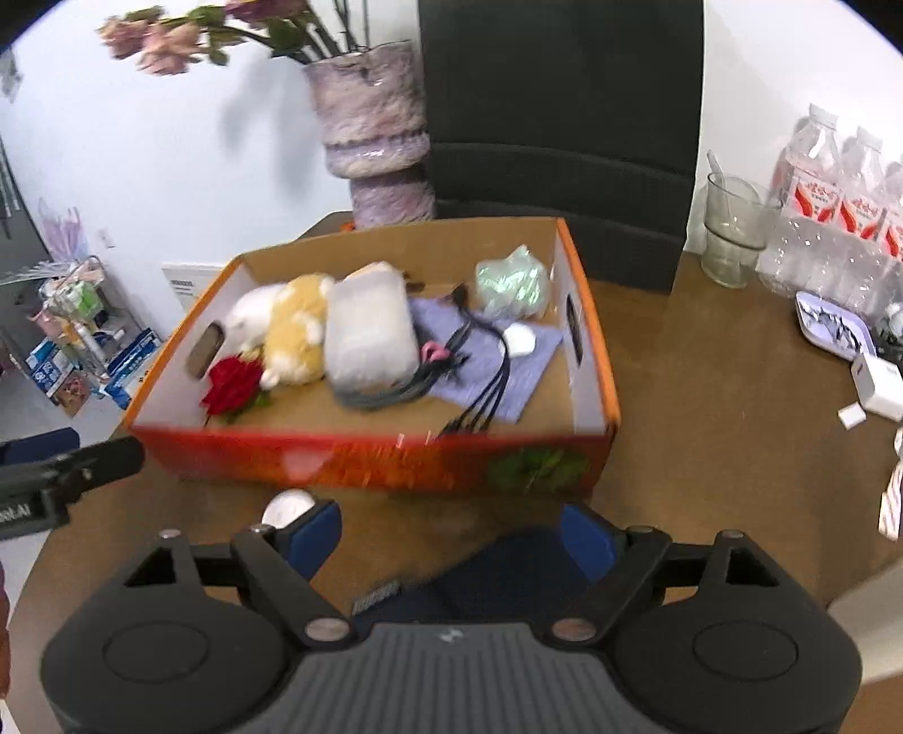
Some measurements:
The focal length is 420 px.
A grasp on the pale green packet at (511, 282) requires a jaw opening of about 2.3 in.
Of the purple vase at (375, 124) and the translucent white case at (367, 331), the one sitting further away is the purple vase.
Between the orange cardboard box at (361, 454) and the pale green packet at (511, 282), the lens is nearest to the orange cardboard box.
